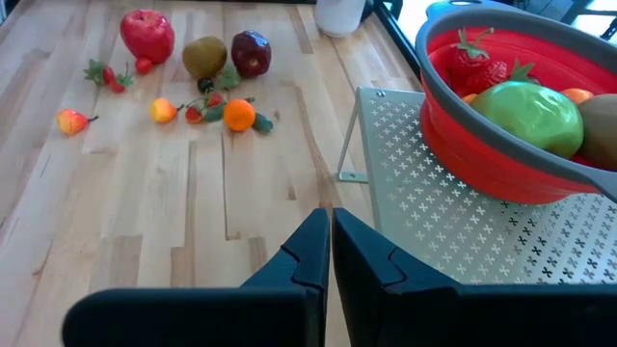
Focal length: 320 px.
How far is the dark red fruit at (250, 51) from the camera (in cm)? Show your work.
Physical size ≈ 6.8 cm
Edge pixels: (244, 32), (258, 74)
Size in pixels = √((258 - 244)² + (74 - 32)²) = 44 px
Depth = focal length × physical size / size in pixels = 320 × 6.8 / 44 = 49.5 cm
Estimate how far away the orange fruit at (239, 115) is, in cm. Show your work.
Physical size ≈ 4.2 cm
Edge pixels: (239, 99), (239, 130)
Size in pixels = 130 - 99 = 31 px
Depth = focal length × physical size / size in pixels = 320 × 4.2 / 31 = 43.4 cm
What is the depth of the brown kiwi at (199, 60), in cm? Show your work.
Physical size ≈ 7.0 cm
Edge pixels: (184, 65), (227, 51)
Size in pixels = √((227 - 184)² + (65 - 51)²) = 45 px
Depth = focal length × physical size / size in pixels = 320 × 7.0 / 45 = 49.8 cm
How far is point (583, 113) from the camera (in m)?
0.225
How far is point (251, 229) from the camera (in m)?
0.358
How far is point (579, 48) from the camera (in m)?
0.276
